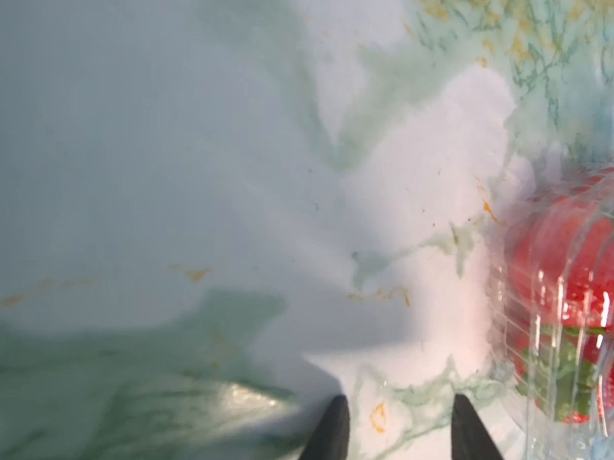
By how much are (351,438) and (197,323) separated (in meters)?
0.064

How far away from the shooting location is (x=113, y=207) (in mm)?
67

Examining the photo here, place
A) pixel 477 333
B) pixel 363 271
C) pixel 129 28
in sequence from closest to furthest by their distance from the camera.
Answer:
1. pixel 129 28
2. pixel 363 271
3. pixel 477 333

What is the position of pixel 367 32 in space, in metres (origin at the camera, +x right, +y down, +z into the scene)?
(0.014, -0.041, 0.073)

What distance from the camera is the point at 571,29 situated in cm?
10.0

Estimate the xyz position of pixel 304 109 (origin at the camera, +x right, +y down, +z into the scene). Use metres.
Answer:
(0.000, -0.024, 0.073)

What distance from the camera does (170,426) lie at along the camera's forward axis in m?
0.081

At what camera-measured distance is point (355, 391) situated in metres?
0.102

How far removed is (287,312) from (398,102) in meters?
0.055

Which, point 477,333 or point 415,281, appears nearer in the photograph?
point 415,281

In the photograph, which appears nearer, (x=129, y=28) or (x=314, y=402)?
(x=129, y=28)

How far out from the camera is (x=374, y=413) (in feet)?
0.359

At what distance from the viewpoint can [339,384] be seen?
0.099 m

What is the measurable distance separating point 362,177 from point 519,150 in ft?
0.214

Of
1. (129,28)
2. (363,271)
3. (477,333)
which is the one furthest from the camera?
(477,333)

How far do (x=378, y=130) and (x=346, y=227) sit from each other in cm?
2.4

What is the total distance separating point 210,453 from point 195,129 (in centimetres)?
6.7

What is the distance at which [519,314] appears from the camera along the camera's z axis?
0.350 ft

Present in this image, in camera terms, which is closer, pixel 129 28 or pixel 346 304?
pixel 129 28

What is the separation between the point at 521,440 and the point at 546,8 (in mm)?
199

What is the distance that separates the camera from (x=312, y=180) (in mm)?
78

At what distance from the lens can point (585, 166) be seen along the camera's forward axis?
4.96 inches

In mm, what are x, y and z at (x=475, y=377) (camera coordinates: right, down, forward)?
(70, 58, 131)
